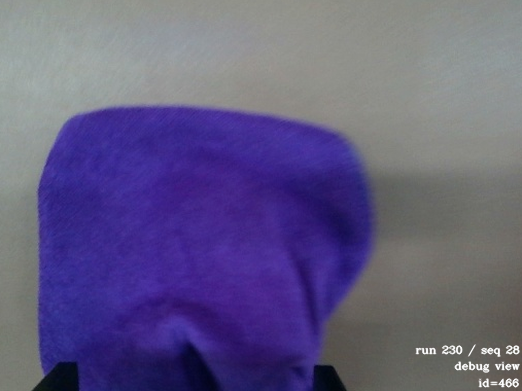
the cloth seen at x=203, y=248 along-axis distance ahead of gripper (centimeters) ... 1.6
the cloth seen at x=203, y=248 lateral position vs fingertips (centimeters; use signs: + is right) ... 0.1
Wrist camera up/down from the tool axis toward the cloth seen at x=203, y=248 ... up
